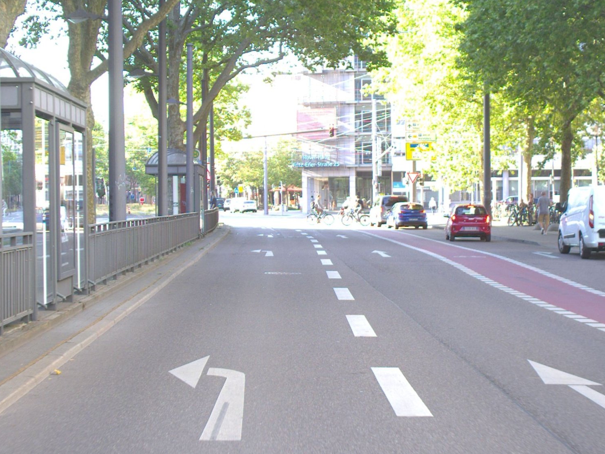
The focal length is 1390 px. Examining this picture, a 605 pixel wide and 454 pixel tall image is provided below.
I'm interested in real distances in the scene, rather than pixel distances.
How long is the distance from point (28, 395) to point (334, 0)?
81.7ft

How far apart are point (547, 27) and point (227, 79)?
2417 centimetres

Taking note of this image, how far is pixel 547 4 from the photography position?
142 ft

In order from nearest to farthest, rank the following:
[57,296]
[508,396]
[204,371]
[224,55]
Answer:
[508,396] < [204,371] < [57,296] < [224,55]

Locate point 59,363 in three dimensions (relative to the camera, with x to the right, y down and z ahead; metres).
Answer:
(-2.21, 1.23, 12.62)

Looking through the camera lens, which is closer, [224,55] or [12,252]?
[12,252]

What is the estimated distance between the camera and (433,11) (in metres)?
73.7

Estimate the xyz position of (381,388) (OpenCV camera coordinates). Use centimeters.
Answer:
(67, 137, 1189)

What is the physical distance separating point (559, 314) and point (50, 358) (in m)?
9.39

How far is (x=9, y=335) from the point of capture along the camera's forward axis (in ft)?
43.2

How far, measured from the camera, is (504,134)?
79357mm

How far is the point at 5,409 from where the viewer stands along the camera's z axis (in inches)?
389

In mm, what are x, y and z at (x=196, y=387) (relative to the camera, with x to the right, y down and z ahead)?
(-889, 1337, 11693)

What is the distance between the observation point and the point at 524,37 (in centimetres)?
4642

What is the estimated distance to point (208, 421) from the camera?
9980mm

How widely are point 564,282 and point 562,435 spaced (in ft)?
61.7

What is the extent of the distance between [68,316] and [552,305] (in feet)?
28.5

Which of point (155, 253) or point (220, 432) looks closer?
point (220, 432)

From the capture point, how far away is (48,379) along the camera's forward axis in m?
11.5

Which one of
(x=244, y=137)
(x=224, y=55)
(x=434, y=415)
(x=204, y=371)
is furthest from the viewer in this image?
(x=244, y=137)

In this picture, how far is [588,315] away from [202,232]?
2435 cm

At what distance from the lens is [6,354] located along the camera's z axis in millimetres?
12258

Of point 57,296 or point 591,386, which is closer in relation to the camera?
point 591,386
